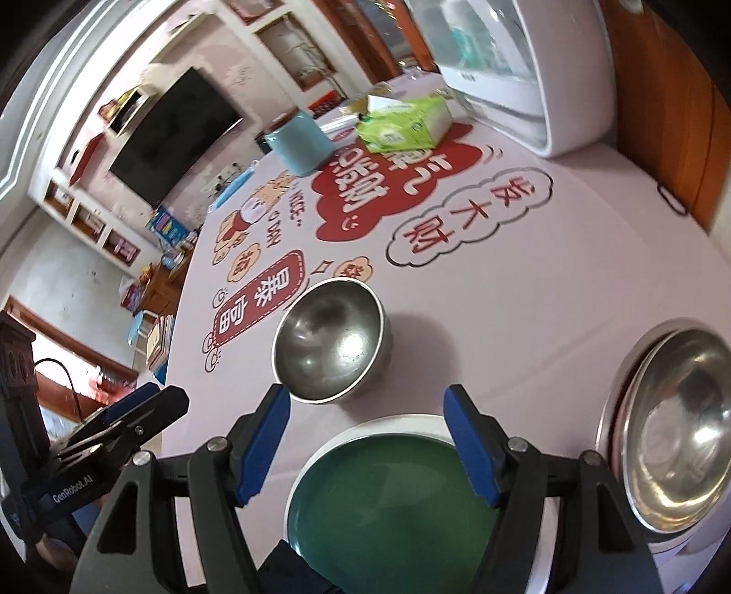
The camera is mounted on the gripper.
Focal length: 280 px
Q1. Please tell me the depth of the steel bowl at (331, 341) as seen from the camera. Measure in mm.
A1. about 247 mm

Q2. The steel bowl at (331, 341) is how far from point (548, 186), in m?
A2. about 0.288 m

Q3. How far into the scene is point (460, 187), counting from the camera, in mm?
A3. about 304 mm

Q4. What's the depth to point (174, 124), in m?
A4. about 1.241 m

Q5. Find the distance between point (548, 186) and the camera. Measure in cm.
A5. about 24.3 cm

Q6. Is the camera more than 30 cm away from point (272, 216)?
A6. yes

